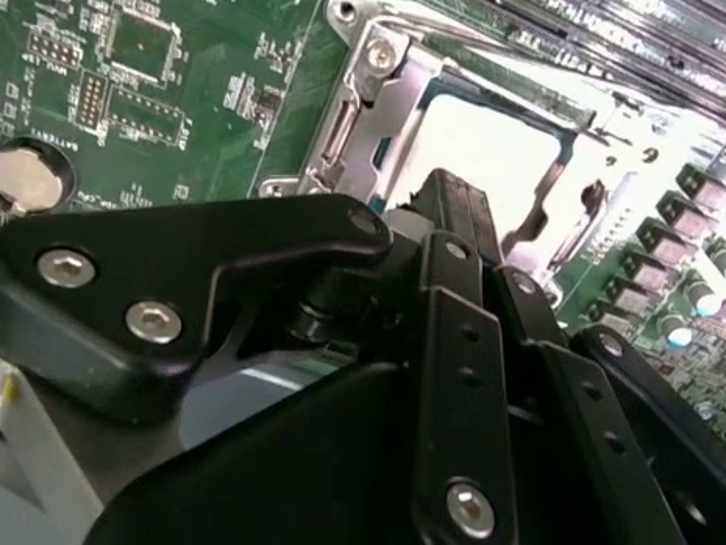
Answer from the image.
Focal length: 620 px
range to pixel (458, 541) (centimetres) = 6
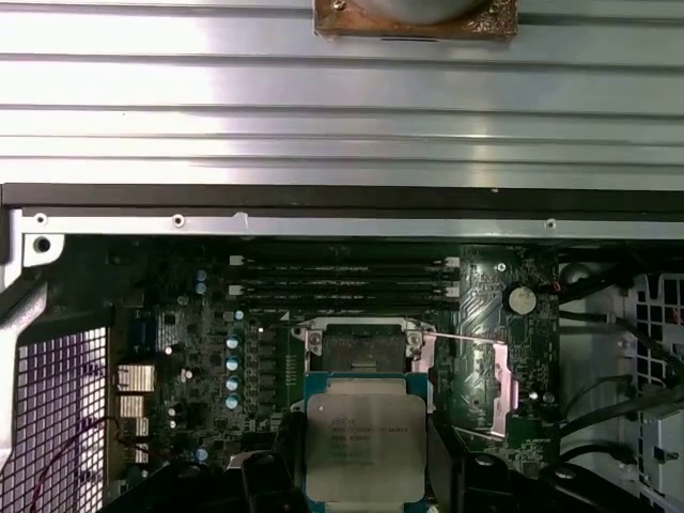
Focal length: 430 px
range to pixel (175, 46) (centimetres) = 33
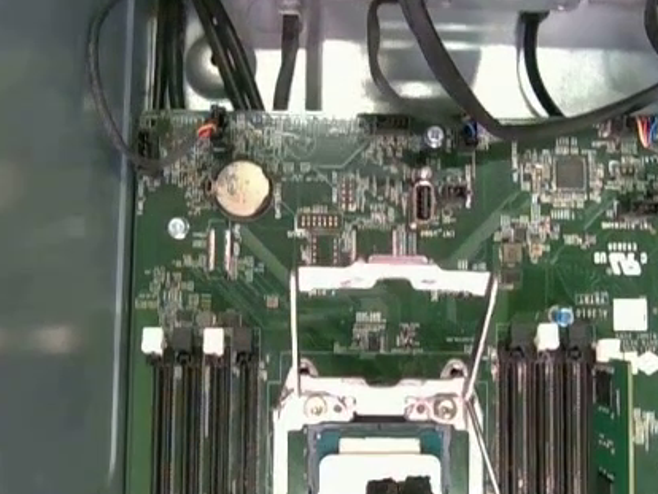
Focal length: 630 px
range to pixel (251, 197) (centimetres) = 23
